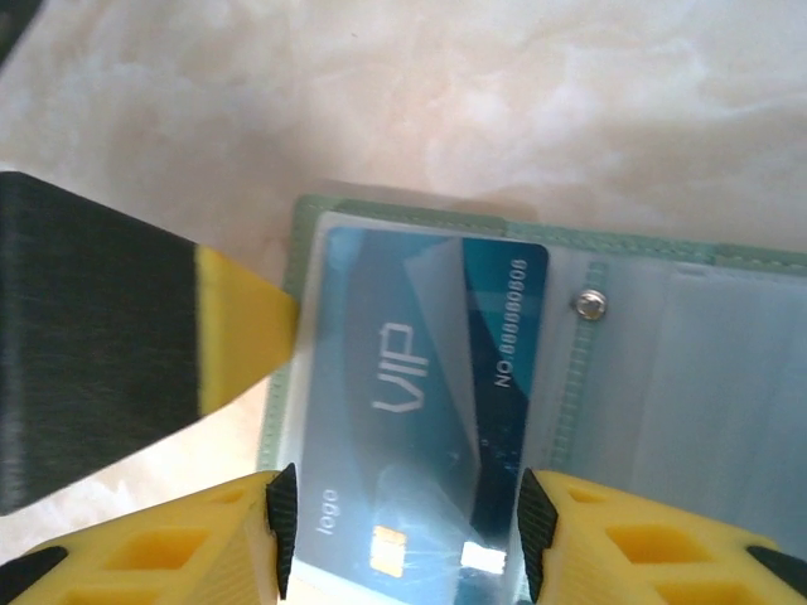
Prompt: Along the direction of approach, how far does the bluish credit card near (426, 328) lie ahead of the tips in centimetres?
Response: 3.3 centimetres or so.

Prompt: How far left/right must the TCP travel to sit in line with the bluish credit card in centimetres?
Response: Looks like 0.5 centimetres to the right.

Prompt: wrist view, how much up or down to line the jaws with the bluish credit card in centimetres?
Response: That's 1.8 centimetres up, gripper frame.

